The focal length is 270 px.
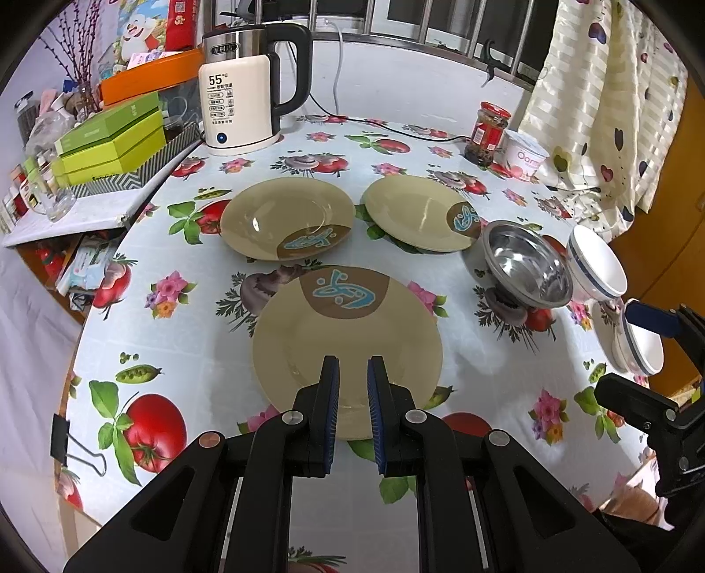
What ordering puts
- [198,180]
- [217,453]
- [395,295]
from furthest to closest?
[198,180], [395,295], [217,453]

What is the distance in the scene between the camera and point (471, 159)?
1.554 ft

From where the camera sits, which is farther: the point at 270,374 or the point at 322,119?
the point at 322,119

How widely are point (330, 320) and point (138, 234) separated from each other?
0.282 m

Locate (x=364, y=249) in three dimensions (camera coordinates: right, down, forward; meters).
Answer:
(0.014, -0.050, 0.283)

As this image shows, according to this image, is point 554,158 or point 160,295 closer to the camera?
point 160,295

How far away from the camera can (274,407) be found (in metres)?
0.184

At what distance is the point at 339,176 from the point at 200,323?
27.3 cm

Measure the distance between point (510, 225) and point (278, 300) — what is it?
279mm

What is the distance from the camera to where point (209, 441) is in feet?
0.211

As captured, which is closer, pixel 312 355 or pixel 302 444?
pixel 302 444

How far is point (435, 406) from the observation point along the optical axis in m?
0.195

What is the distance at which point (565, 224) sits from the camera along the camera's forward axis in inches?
15.75

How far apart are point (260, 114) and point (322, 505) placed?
514mm

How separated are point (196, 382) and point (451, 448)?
0.642 ft

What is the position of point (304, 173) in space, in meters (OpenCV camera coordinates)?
(-0.067, -0.178, 0.363)

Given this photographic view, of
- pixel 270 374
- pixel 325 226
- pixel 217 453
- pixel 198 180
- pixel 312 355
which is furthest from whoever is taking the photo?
pixel 198 180

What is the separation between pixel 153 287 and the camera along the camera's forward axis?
0.229 m

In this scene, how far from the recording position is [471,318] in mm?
246

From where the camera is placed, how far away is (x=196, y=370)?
7.51 inches

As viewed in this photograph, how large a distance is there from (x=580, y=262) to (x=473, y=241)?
14.0 centimetres

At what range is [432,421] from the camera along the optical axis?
76mm

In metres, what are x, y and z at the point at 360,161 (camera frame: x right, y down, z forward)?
(0.016, -0.219, 0.402)
